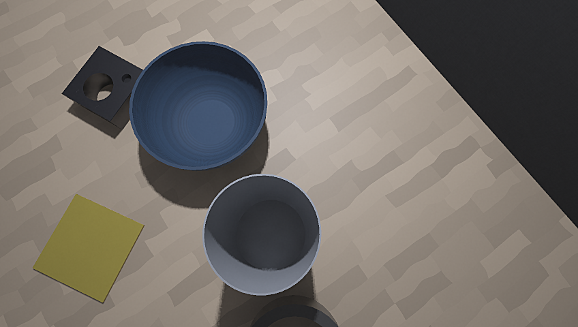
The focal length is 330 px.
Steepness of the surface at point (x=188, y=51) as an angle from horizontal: 82°
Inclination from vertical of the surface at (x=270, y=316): 89°
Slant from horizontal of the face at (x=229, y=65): 67°
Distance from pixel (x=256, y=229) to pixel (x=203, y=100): 0.161 m
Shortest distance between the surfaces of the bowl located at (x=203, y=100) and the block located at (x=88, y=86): 0.023 m
